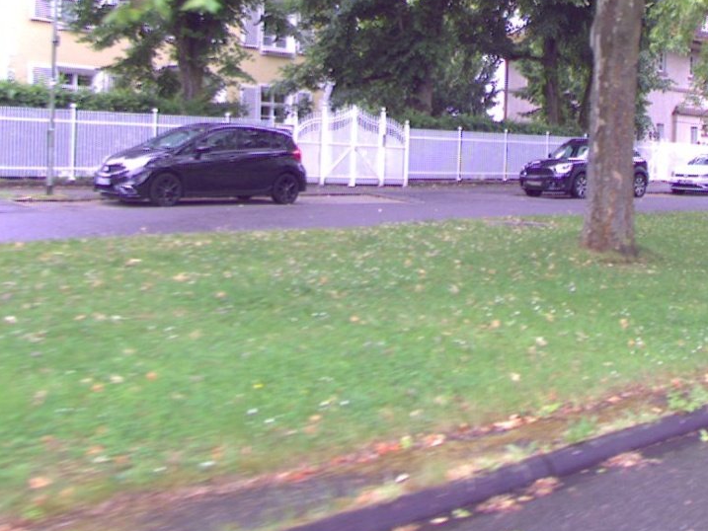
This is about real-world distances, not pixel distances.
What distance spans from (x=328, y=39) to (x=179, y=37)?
24.6 ft

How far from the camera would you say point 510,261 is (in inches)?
402

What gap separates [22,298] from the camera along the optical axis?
24.6 ft

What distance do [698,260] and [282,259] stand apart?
5034mm

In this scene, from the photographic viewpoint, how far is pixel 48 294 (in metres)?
7.69

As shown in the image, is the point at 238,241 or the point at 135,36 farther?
the point at 135,36

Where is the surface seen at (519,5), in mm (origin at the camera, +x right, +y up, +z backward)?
(6624, 9939, -37921)

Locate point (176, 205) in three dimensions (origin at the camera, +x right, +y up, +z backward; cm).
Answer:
(-303, 102, -1737)

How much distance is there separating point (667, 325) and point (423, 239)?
3.85 metres

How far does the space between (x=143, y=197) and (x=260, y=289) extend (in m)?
11.9

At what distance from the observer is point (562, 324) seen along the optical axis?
305 inches

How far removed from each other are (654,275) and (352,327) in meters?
4.17

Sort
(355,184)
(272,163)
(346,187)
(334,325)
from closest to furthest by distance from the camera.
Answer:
(334,325), (272,163), (346,187), (355,184)

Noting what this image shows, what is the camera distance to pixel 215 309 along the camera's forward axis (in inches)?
292

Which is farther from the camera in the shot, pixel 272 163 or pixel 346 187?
pixel 346 187

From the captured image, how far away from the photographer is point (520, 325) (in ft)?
24.8

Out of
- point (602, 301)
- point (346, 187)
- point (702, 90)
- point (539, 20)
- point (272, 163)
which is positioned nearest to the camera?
point (602, 301)

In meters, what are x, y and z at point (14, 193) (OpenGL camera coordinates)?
(-6.08, 1.29, -18.47)

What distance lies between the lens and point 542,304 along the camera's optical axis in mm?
8471

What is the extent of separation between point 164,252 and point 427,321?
3245 mm

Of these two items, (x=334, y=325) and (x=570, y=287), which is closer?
(x=334, y=325)

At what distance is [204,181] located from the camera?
18420 millimetres

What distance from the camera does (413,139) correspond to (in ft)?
93.7
